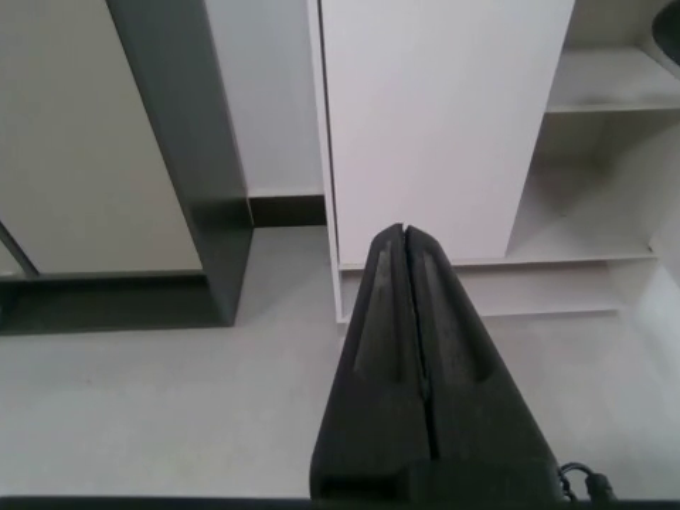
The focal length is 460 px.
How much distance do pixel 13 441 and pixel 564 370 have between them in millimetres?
734

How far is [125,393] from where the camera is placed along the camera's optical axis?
64.0 centimetres

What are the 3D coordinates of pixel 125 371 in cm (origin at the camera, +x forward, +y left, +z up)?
(66.2, 30.0, -16.5)

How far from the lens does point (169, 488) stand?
55.3 cm

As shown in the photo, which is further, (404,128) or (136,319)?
(136,319)

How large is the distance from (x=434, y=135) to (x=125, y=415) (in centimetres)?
52.6

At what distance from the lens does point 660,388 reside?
1.962 feet

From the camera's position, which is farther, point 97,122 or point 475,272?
point 475,272

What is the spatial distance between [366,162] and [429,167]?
2.80 inches

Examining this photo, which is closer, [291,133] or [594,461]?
[594,461]

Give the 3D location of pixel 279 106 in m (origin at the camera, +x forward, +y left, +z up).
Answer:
(0.721, 0.092, 0.228)

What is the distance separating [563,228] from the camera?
63.4 centimetres

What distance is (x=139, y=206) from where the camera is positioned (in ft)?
1.790

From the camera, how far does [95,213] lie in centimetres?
55.2

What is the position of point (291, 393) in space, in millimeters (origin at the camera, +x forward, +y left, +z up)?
(628, 65, -187)

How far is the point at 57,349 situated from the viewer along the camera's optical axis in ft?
2.277

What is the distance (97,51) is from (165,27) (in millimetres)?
94

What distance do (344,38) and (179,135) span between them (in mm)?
225

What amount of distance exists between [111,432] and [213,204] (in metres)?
0.322

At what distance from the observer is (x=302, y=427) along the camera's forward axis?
0.594 m

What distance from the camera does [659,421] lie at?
56.8 centimetres
